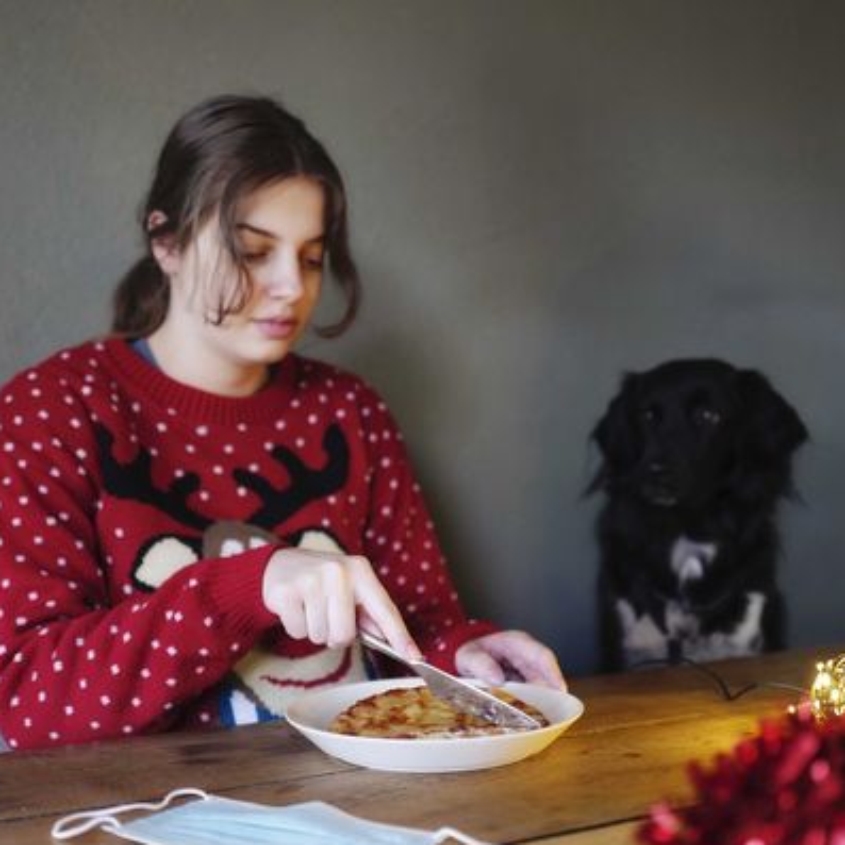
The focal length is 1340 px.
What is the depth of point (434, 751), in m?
1.07
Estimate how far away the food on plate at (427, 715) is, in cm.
114.8
